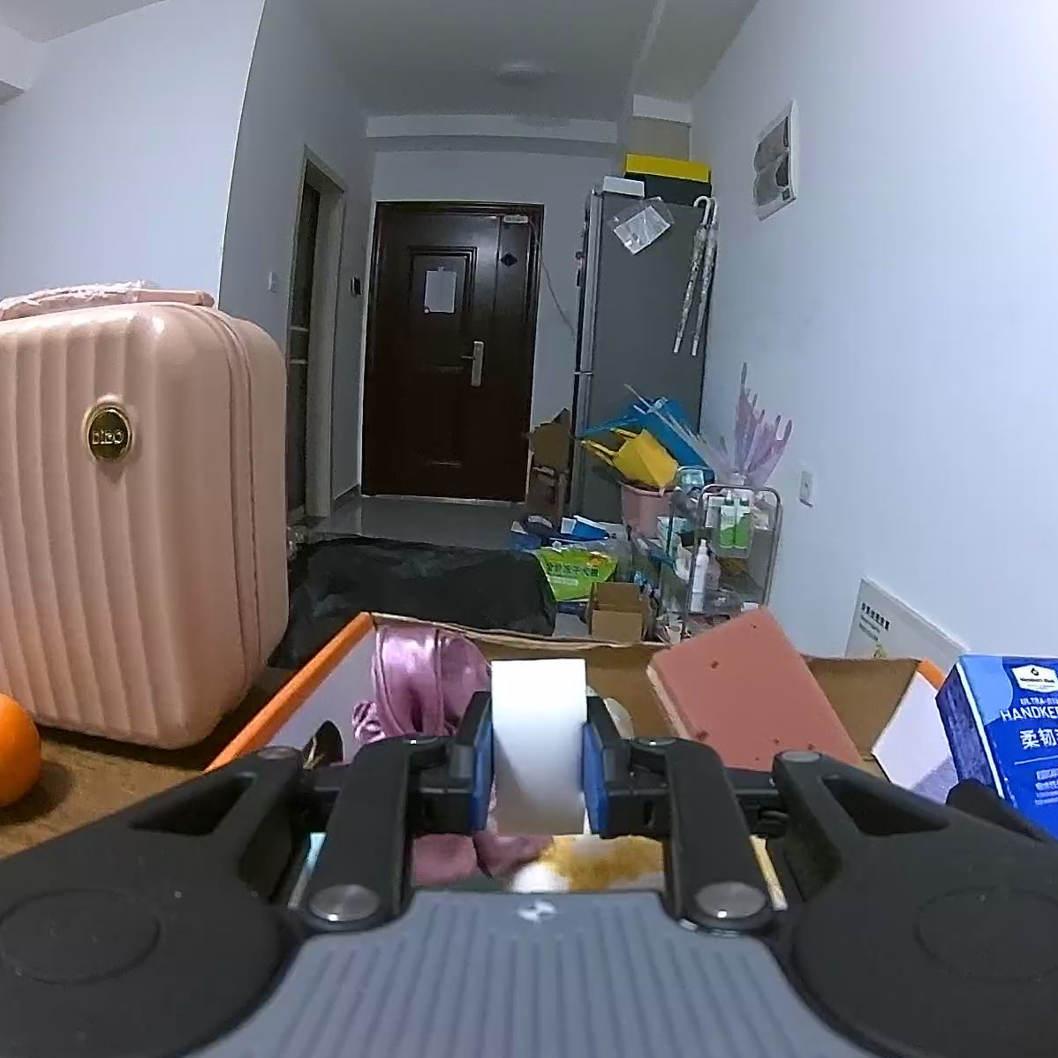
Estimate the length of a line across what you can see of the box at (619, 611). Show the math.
True size ≈ 19.5 cm
Edge pixels: (589, 608), (648, 615)
Size in the image = √((648 - 589)² + (615 - 608)²) = 59 px
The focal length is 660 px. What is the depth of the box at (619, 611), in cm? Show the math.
Distance from the camera = focal length · true size / size in the image = 660 · 19.5 / 59 = 218.1 cm
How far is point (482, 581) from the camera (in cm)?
109.6
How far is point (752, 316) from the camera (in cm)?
212.7
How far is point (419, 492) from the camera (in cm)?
467.5
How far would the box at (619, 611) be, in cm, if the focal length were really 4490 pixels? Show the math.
Distance from the camera = focal length · true size / size in the image = 4490 · 19.5 / 59 = 1484.0 cm
